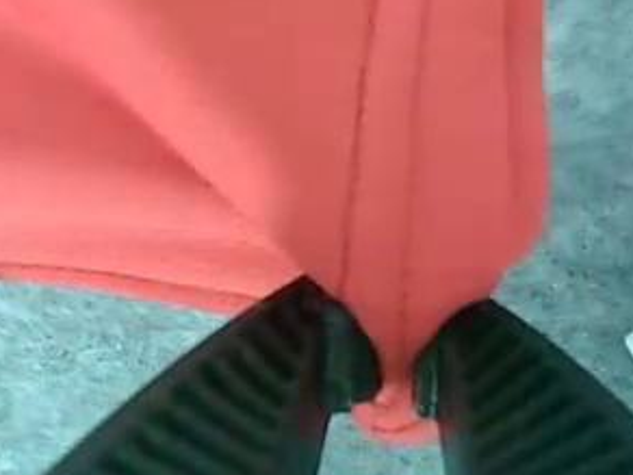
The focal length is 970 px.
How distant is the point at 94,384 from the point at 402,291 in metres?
0.131

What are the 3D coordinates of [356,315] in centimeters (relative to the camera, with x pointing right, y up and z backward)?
(0.5, -1.0, -13.0)

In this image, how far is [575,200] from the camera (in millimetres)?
203

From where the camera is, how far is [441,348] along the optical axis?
0.406ft

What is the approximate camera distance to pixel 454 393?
0.112 m

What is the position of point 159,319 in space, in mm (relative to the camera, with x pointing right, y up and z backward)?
(-35, -18, -233)

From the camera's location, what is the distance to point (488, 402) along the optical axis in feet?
0.350

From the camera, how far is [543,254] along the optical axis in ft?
0.692

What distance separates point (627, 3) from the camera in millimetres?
179

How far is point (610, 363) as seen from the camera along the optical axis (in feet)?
0.729

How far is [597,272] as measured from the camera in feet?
0.691

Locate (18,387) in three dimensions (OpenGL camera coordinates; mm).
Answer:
(-69, -34, -249)

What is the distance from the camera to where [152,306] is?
9.12 inches
